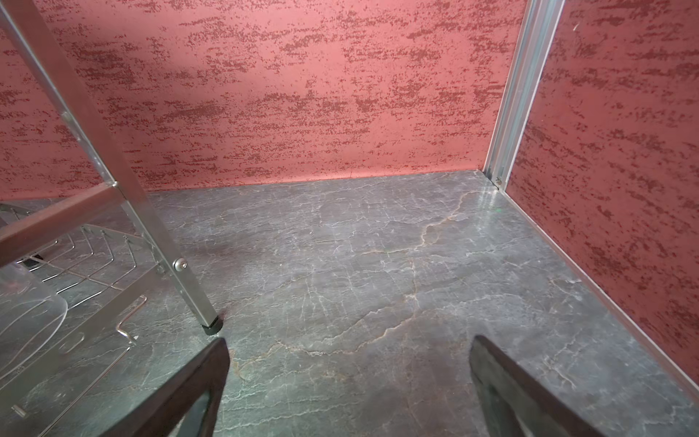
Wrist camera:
(1) Is the dish rack at pixel (100, 266) less than 21 cm away from the gripper tips or not? Write 1 for yes and 0 for no.
Solution: 0
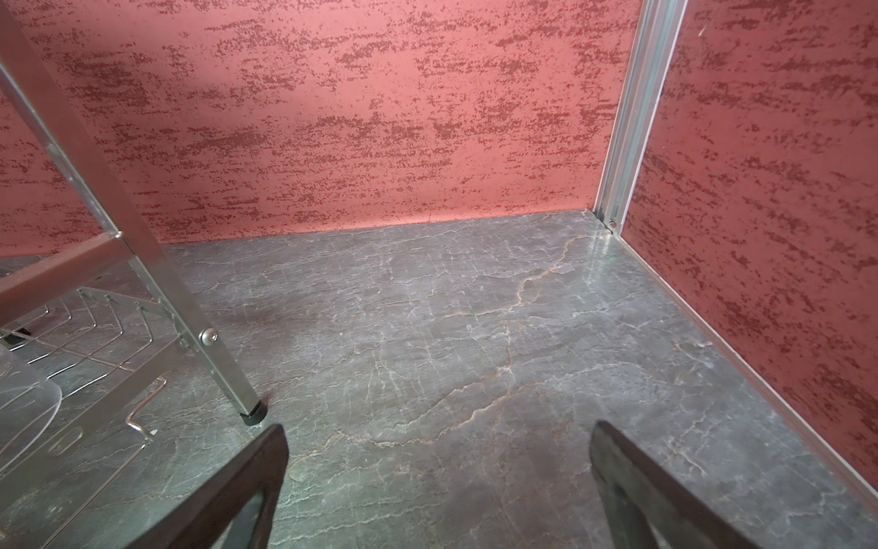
(2) Is the dish rack at pixel (102, 341) less than 60 cm away from the gripper tips or not? Write 1 for yes and 0 for no.
Solution: 1
